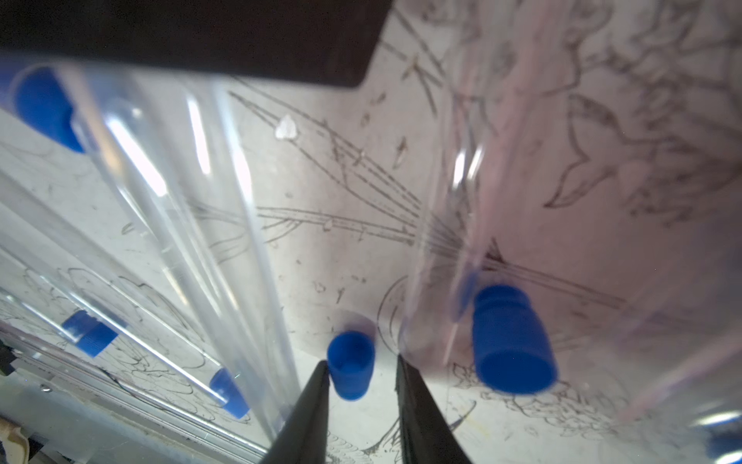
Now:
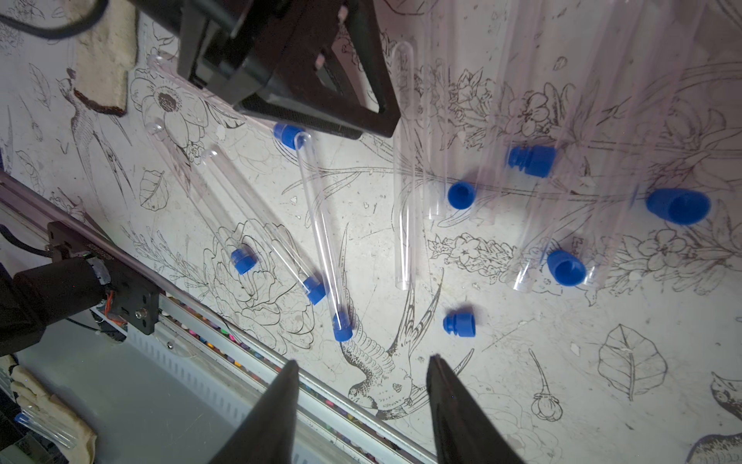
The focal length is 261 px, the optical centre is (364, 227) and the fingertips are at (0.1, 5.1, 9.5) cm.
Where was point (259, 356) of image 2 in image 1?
[180, 415]
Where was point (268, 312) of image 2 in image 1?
[172, 381]
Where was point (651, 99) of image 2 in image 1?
out of view
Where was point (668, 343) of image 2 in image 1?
out of view
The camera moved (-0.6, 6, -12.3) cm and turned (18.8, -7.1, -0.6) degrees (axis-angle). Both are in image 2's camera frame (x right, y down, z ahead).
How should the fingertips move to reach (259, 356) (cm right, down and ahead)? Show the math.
Same point in image 1: (180, 415)
Lens distortion: small
With the camera's turn undone = (180, 415) rotated by (-18.8, 7.1, 0.6) degrees = (166, 559)
Disparity in y = 559 - 356 = 203 px
Pixels from centre = 559 - 227 = 332 px
Depth = (focal length * move down - pixels from centre * move ahead) / disparity = (261 * 6 - 332 * (-12.3)) / 203 = (1566 - (-4083.6)) / 203 = 5649.6 / 203 = 27.8 cm
Right of the camera ~ -11.2 cm
Down from the camera ~ 12.9 cm
Offset = (right, down, depth) - fingertips = (-11.2, 12.9, 27.8) - (0.1, 5.1, 9.5) = (-11.3, 7.8, 18.3) cm
Would the fingertips close on that exact spot? no
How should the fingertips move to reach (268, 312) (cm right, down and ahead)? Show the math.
Same point in image 1: (172, 381)
Lens distortion: small
With the camera's turn undone = (172, 381) rotated by (-18.8, 7.1, 0.6) degrees = (169, 503)
Disparity in y = 503 - 312 = 191 px
Pixels from centre = 503 - 227 = 276 px
Depth = (focal length * move down - pixels from centre * move ahead) / disparity = (261 * 6 - 276 * (-12.3)) / 191 = (1566 - (-3394.8)) / 191 = 4960.8 / 191 = 26.0 cm
Right of the camera ~ -9.6 cm
Down from the camera ~ 7.9 cm
Offset = (right, down, depth) - fingertips = (-9.6, 7.9, 26.0) - (0.1, 5.1, 9.5) = (-9.7, 2.8, 16.5) cm
Would the fingertips close on that exact spot? no
